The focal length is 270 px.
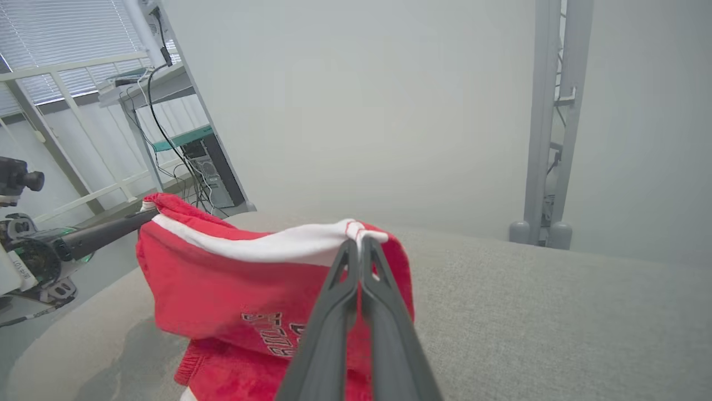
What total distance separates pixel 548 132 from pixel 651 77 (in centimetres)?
15.4

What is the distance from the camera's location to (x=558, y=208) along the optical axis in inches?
21.92

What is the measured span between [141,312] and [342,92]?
0.604 m

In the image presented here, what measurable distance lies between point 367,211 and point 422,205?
181 millimetres

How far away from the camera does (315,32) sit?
63.4 cm

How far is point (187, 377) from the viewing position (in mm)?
249

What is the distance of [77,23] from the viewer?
5.472 feet

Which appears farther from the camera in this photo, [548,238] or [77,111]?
[77,111]

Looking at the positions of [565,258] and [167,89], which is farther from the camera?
[167,89]

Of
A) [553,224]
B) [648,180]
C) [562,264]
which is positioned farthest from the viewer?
[553,224]

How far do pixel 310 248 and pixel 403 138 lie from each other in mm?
581

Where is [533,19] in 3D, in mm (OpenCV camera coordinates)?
(291, -330, 432)

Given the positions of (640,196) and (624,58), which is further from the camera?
(640,196)

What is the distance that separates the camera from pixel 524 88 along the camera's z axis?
1.587 ft

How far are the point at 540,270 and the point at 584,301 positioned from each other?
0.175 feet

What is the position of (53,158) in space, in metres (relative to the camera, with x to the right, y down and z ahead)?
(-1.888, -0.392, 1.620)

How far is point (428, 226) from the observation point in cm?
73.7

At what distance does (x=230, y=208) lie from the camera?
5.399 feet

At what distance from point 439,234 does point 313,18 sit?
573 mm

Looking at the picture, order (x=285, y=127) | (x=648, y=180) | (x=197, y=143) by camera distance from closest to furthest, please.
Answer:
(x=648, y=180) < (x=285, y=127) < (x=197, y=143)

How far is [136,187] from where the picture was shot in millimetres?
2008

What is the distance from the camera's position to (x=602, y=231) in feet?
1.737

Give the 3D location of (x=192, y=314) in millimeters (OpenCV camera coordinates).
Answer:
(-134, 77, 222)
